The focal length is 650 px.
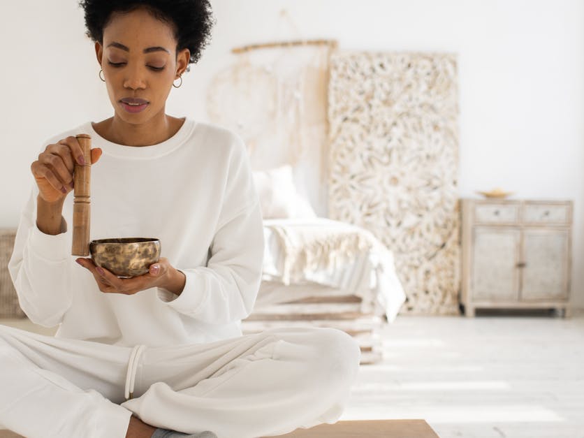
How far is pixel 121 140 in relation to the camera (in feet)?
5.50

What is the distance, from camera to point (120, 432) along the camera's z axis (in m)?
1.32

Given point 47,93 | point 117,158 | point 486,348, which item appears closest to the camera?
point 117,158

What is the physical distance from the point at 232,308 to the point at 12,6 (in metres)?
4.04

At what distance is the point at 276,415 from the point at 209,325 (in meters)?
0.36

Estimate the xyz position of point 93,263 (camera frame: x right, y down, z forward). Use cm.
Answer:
(-41, 9, 131)

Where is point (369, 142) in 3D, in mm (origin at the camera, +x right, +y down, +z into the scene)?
(579, -579, 4914)

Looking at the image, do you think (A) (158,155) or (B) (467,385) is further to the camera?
(B) (467,385)

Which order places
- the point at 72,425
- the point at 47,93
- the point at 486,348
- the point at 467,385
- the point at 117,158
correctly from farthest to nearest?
the point at 47,93 > the point at 486,348 > the point at 467,385 > the point at 117,158 > the point at 72,425

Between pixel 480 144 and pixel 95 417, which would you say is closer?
pixel 95 417

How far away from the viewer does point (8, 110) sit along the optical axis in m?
4.69

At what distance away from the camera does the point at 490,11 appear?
5035 millimetres

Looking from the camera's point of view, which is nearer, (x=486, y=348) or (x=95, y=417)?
(x=95, y=417)

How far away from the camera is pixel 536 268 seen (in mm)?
4722

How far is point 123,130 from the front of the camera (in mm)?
1675

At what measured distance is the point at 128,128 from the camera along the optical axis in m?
1.67

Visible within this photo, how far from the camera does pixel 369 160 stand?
4.92 metres

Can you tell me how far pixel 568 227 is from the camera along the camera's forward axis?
472cm

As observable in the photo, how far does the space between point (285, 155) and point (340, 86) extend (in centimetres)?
66

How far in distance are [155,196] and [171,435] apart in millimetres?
582

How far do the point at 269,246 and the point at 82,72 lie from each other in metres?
2.40

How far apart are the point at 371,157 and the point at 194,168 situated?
11.1 feet

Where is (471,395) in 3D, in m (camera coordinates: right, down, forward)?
(0.76, 0.75, 2.79)
